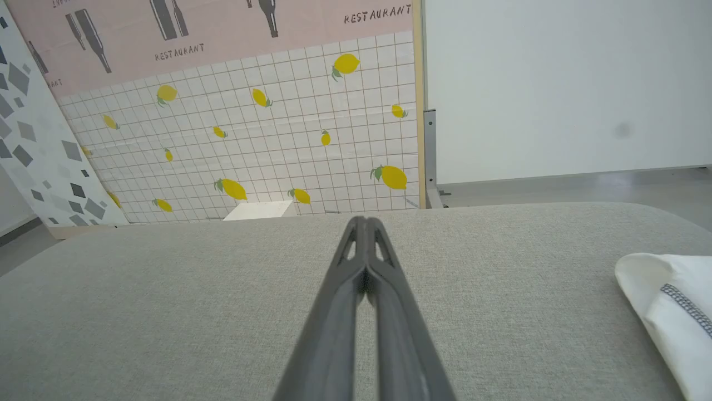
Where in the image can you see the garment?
[676, 312]

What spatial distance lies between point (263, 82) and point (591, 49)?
1.018 metres

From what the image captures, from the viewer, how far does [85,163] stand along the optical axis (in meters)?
1.045

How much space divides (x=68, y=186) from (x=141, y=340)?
1372 millimetres

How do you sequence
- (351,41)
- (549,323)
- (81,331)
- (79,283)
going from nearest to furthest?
(549,323) < (81,331) < (79,283) < (351,41)

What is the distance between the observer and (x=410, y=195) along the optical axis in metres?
0.919

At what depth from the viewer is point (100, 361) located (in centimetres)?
23.2

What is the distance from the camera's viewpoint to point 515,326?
209 millimetres

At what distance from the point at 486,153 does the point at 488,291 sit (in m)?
0.896

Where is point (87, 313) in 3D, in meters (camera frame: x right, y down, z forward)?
(-0.304, 0.130, 0.294)

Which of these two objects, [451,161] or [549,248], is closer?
[549,248]

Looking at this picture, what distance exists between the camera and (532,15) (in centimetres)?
80.0

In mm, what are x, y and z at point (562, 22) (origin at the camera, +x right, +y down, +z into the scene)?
(626, -536, 796)

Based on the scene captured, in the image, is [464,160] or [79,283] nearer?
[79,283]

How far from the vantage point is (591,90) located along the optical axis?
34.33 inches

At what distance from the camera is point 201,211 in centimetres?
109.0

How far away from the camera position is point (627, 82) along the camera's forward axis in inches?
33.22

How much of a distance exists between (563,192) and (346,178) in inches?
33.35
